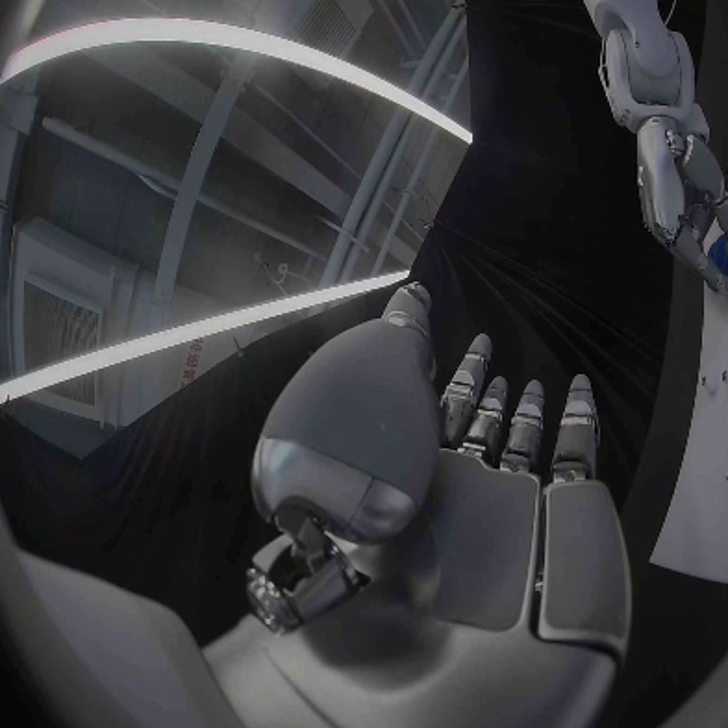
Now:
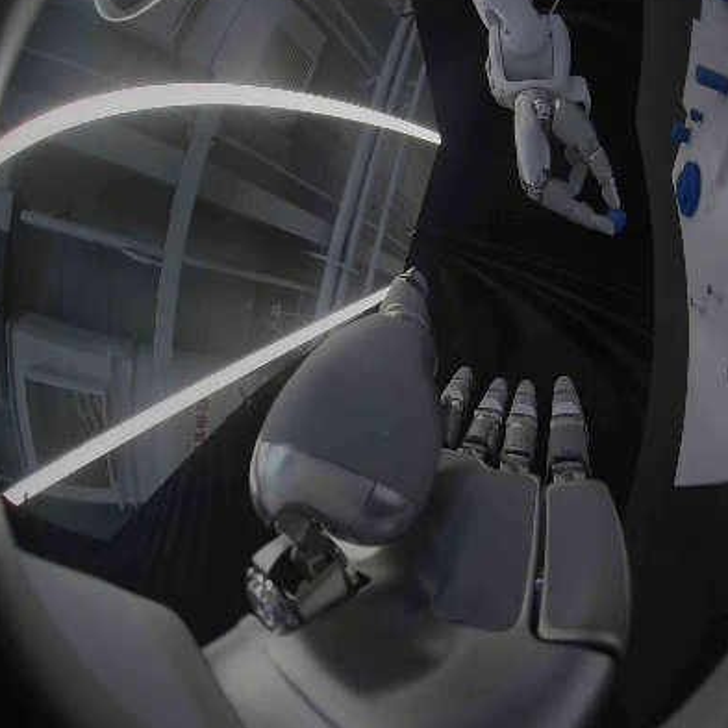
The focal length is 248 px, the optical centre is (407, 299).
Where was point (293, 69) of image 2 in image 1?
[335, 34]
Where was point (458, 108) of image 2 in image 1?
[494, 112]
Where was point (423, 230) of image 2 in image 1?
[440, 225]
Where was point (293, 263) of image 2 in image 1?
[306, 227]
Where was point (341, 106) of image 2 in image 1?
[378, 82]
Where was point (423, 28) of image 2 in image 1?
[472, 24]
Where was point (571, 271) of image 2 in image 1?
[580, 305]
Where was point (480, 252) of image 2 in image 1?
[493, 262]
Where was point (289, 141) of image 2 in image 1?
[321, 105]
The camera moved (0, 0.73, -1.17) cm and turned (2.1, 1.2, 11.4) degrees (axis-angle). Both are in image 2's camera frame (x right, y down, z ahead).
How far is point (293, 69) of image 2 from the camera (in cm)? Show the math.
Same point in image 1: (335, 34)
Lens distortion: too large to triangulate
Estimated depth ≈ 180.5 cm
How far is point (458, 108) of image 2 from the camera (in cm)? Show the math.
Same point in image 1: (494, 112)
Lens distortion: too large to triangulate
Estimated depth ≈ 134.2 cm
